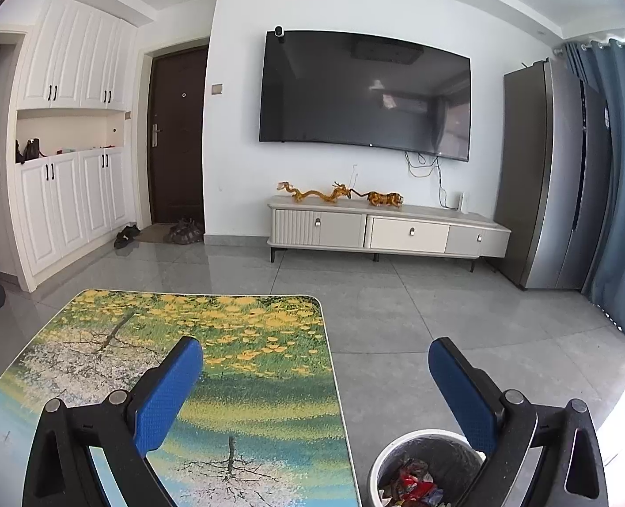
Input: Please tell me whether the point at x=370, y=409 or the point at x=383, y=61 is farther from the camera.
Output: The point at x=383, y=61
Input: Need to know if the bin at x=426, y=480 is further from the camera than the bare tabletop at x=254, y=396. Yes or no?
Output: Yes
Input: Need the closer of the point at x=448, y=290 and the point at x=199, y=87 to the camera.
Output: The point at x=448, y=290
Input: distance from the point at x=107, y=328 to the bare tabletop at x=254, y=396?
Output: Roughly 1.1 ft
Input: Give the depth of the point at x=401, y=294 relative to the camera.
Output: Roughly 4.9 ft
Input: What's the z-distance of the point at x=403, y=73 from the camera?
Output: Roughly 5.1 ft
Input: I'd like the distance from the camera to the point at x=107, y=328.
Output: Roughly 1.3 ft
